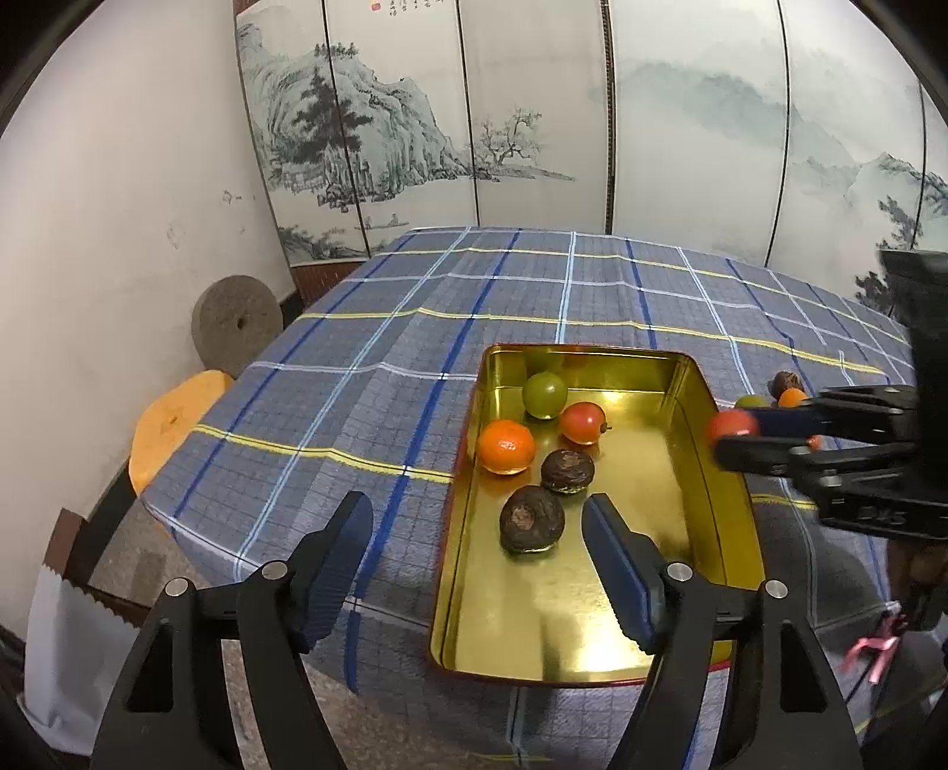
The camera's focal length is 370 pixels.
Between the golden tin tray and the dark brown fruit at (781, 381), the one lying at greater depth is the dark brown fruit.
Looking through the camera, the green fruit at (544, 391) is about 0.27 m away.
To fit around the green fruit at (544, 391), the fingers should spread 0.03 m.
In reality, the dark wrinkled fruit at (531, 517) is 0.04 m wide.
